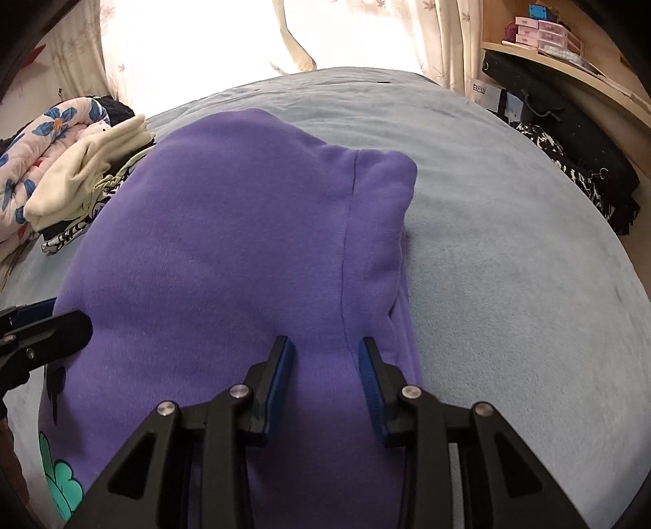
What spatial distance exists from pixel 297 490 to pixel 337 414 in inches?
1.50

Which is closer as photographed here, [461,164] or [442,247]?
[442,247]

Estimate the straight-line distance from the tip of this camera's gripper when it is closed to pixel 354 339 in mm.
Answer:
27

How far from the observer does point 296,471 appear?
77 mm

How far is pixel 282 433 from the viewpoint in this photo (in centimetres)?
8.5

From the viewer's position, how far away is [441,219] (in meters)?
0.211

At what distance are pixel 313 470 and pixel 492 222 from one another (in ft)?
0.817

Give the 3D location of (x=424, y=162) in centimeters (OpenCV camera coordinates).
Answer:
(12.7, -15.0, 27.6)

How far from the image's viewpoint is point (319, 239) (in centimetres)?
12.9

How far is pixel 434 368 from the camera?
0.428 ft

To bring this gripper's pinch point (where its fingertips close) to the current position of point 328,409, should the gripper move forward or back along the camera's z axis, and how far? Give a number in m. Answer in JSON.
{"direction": "back", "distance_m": 0.038}

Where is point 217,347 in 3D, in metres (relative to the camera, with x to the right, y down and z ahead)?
(-0.047, 0.029, 0.098)

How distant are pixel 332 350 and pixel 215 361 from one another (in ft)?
0.168

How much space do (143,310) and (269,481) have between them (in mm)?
94

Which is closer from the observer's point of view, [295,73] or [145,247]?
[145,247]

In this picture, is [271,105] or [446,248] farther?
[271,105]

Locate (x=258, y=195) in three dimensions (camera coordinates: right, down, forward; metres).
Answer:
(-0.037, -0.046, 0.129)

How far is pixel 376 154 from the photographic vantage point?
15.9 cm

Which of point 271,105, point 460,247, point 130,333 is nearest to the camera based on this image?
point 130,333

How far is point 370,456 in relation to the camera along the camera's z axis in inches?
3.17

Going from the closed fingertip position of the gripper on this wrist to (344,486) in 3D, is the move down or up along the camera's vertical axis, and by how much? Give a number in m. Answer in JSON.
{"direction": "down", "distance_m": 0.046}

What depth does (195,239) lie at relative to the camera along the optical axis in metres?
0.110

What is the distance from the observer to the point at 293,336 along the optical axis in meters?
0.107

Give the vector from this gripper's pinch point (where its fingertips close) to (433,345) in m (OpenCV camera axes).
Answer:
(0.065, 0.004, 0.010)

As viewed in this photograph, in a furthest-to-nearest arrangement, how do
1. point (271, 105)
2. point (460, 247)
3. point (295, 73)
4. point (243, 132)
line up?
1. point (295, 73)
2. point (271, 105)
3. point (460, 247)
4. point (243, 132)

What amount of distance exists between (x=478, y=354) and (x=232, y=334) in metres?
0.142

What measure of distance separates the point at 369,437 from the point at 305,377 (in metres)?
0.037
